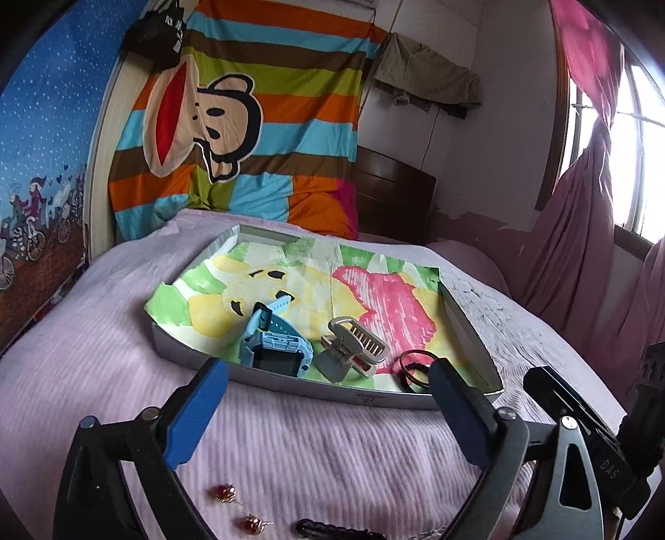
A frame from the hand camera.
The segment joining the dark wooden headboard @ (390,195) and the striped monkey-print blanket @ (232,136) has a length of 103 cm.
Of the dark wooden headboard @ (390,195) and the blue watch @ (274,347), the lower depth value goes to the blue watch.
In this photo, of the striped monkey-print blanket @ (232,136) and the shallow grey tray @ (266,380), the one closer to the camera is the shallow grey tray.
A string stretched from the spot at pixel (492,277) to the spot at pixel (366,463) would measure 112 cm.
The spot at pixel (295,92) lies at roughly 113 cm from the camera.
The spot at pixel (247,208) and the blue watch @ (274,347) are 100 cm apart.
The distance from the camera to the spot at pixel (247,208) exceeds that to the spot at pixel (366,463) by 89 cm.
